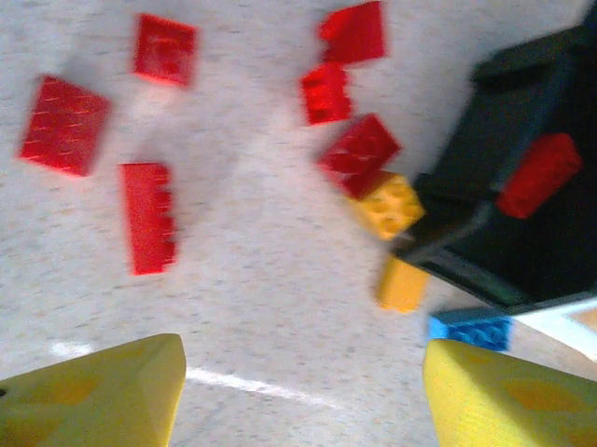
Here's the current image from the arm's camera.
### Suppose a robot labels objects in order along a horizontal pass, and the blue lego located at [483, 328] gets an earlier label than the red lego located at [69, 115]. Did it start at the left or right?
Right

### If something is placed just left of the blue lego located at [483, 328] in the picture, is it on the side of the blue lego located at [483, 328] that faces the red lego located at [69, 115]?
Yes

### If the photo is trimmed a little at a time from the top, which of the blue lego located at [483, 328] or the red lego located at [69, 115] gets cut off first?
The red lego

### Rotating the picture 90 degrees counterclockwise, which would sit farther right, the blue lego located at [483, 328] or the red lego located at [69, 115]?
The blue lego

